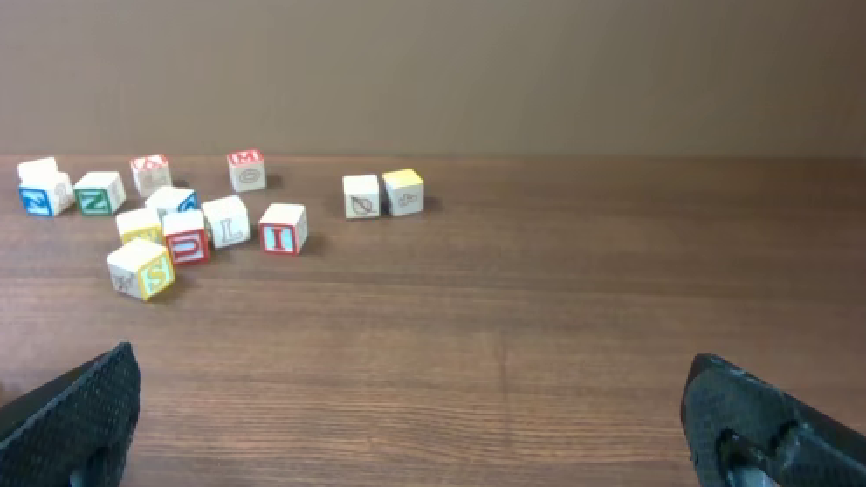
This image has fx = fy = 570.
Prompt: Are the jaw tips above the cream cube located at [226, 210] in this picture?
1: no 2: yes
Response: 1

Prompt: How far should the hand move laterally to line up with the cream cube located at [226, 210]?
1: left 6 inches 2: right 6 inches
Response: 1

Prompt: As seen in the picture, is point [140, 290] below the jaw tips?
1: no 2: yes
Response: 1

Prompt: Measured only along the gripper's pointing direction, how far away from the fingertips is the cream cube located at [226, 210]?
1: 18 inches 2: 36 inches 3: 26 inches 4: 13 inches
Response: 4

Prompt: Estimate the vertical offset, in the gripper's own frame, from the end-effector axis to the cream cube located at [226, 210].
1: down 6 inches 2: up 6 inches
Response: 1

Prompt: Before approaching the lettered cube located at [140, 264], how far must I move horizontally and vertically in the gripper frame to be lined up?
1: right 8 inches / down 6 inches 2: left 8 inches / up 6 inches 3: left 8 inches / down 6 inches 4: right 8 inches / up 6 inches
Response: 3

